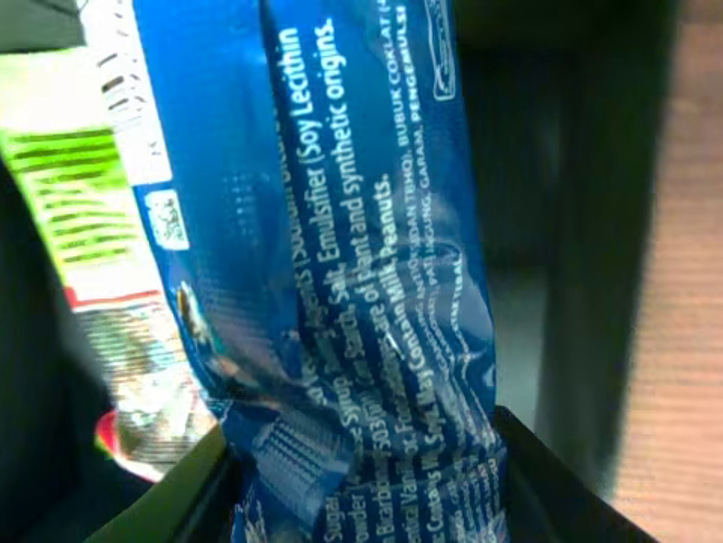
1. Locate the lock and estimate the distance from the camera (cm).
Can't see any lock
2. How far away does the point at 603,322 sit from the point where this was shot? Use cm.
16.4
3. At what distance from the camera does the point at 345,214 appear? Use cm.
6.1
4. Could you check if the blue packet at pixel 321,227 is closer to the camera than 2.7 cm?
No
